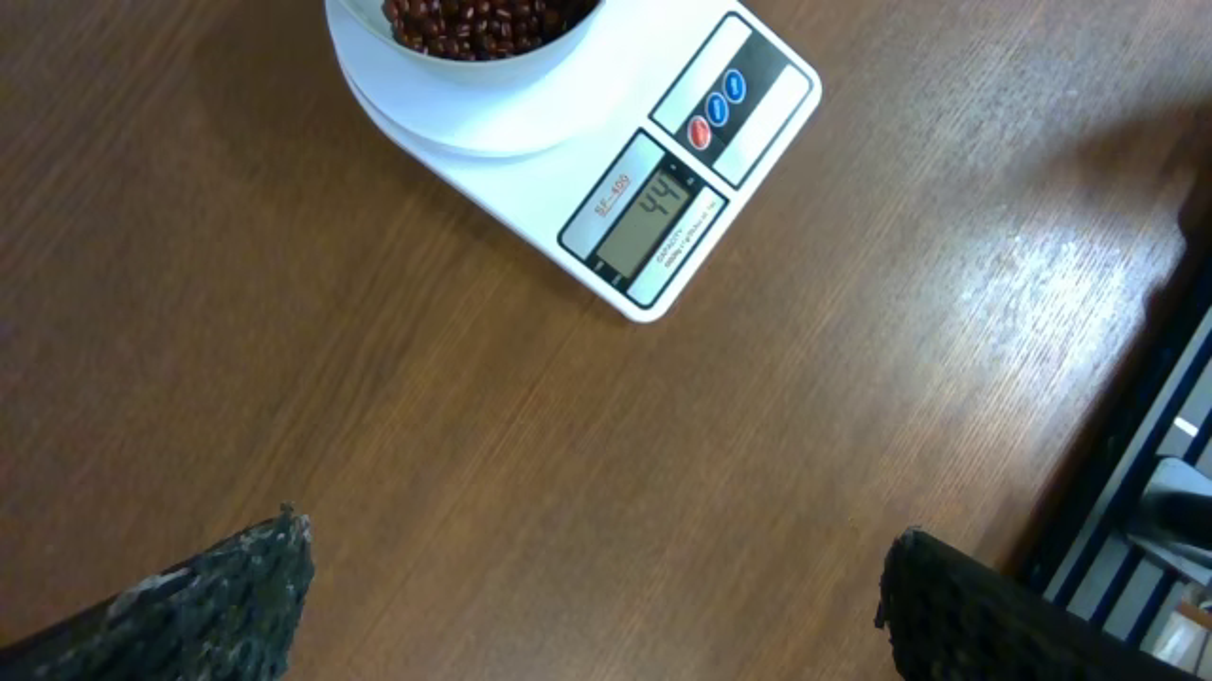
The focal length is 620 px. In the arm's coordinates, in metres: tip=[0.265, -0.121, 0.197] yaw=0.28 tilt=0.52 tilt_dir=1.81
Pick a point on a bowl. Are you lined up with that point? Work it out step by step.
Bowl: pixel (523, 67)
Where the gripper would land: (595, 436)
Error right in the image ≈ -0.030 m
Error up in the image ≈ 0.149 m
Image right, in the arm's axes = (cos(yaw), sin(yaw)) = (cos(0.28), sin(0.28)) = (0.961, 0.276)
Image up, in the arm's axes = (-sin(yaw), cos(yaw)) = (-0.276, 0.961)
Move = error right × image right + error up × image up = -0.030 × (0.961, 0.276) + 0.149 × (-0.276, 0.961) = (-0.070, 0.135) m
New position = tip + move = (0.265, -0.121) + (-0.070, 0.135) = (0.195, 0.014) m
Distance to move = √((-0.070)² + 0.135²) = 0.152 m
Lined up (within 0.02 m)? 0.152 ≥ 0.02, so no
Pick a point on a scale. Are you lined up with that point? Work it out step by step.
Scale: pixel (616, 152)
Where the gripper would land: (595, 436)
Error right in the image ≈ 0.008 m
Error up in the image ≈ 0.135 m
Image right, in the arm's axes = (cos(yaw), sin(yaw)) = (cos(0.28), sin(0.28)) = (0.961, 0.276)
Image up, in the arm's axes = (-sin(yaw), cos(yaw)) = (-0.276, 0.961)
Move = error right × image right + error up × image up = 0.008 × (0.961, 0.276) + 0.135 × (-0.276, 0.961) = (-0.030, 0.132) m
New position = tip + move = (0.265, -0.121) + (-0.030, 0.132) = (0.235, 0.011) m
Distance to move = √((-0.030)² + 0.132²) = 0.135 m
Lined up (within 0.02 m)? 0.135 ≥ 0.02, so no
